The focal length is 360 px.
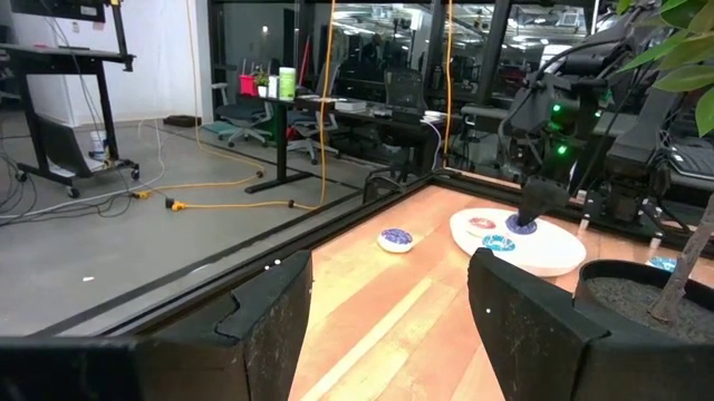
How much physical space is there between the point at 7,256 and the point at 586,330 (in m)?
2.588

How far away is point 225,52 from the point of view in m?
4.482

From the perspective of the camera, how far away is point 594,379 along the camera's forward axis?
5.8cm

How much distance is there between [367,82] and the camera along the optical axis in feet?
12.100

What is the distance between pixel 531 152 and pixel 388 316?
329 millimetres

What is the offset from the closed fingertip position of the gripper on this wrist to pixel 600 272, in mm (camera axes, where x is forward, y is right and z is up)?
(218, 210, -43)

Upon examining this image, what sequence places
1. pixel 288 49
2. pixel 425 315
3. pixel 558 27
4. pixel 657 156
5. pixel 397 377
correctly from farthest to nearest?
pixel 288 49
pixel 558 27
pixel 657 156
pixel 425 315
pixel 397 377

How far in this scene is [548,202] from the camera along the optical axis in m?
0.489

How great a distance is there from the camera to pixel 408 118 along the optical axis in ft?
7.031

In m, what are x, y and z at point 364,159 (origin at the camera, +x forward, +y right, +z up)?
(4.338, 0.049, 0.538)

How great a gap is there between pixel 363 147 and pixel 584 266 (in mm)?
4028

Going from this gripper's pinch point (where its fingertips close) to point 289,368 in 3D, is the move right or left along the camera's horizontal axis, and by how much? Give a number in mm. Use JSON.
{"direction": "left", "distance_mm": 27}

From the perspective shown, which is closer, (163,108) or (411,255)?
(411,255)

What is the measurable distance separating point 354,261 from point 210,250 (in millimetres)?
1838

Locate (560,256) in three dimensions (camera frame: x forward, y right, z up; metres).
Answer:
(0.505, 0.282, -0.073)

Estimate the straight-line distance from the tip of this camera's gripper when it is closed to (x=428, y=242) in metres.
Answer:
0.456

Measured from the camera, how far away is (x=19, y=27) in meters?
2.709

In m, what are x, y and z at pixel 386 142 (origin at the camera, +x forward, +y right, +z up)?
(2.281, 0.166, 0.396)

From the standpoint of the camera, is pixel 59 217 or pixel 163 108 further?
pixel 163 108

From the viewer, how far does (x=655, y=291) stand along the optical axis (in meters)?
0.314

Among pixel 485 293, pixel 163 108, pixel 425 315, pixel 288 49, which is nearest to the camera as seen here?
pixel 485 293

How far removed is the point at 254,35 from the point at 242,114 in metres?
0.964

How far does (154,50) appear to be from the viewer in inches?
167.93

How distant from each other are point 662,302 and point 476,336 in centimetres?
15.7

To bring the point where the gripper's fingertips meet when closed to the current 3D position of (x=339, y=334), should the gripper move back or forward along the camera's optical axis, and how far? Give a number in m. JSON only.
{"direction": "forward", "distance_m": 0.242}

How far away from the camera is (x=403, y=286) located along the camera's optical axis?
437 millimetres

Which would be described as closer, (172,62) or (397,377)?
(397,377)
